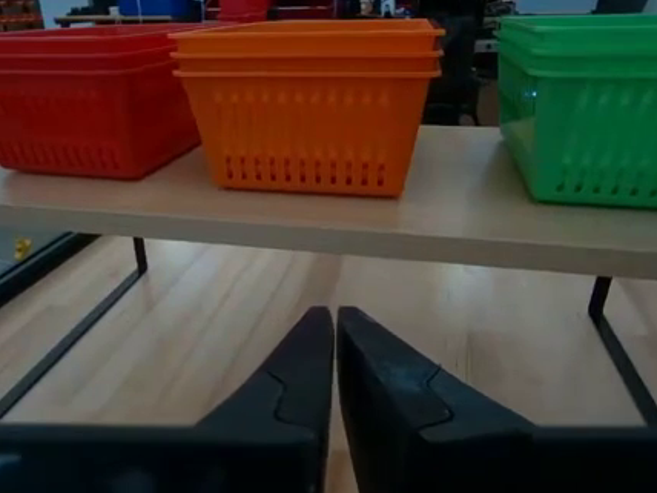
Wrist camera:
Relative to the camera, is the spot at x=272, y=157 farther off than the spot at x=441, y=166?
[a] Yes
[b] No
[b] No
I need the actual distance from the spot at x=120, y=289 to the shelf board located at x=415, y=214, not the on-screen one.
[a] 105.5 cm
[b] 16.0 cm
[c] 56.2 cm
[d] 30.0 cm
[d] 30.0 cm
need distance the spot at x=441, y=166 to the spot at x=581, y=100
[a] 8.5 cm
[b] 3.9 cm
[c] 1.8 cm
[a] 8.5 cm
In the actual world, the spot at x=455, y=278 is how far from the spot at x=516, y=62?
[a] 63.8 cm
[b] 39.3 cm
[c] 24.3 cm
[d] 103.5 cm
[c] 24.3 cm
